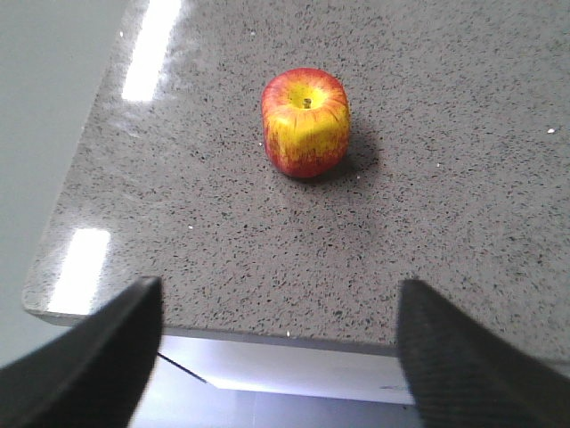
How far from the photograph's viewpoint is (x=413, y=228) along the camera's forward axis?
32.6cm

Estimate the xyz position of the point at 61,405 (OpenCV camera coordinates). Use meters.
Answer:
(-0.033, 0.031, 0.067)

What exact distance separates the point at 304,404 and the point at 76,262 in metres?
0.90

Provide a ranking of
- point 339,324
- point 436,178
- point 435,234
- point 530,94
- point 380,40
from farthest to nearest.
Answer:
point 380,40, point 530,94, point 436,178, point 435,234, point 339,324

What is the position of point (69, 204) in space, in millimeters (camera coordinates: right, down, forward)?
(-163, 4, 337)

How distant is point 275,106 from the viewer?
0.986 ft

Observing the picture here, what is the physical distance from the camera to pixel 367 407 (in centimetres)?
105.4

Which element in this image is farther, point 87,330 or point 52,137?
point 52,137

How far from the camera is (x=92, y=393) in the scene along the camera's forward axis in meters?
0.08

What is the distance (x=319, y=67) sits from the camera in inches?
15.77

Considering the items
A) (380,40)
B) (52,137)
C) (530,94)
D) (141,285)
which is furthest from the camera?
(52,137)

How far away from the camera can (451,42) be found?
16.35 inches

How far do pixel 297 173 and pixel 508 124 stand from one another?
0.19 metres

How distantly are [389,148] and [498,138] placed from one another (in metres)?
0.09

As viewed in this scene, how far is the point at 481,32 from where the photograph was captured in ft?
1.38

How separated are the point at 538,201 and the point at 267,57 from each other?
257 mm

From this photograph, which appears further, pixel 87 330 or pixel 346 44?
pixel 346 44

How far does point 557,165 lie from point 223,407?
0.96 meters

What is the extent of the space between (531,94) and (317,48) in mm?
192

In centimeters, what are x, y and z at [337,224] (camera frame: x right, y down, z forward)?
(4.0, 1.8, 32.7)

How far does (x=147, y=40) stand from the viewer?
1.373 ft

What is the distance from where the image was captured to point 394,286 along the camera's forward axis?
30.5cm

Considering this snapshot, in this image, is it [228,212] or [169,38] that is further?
[169,38]
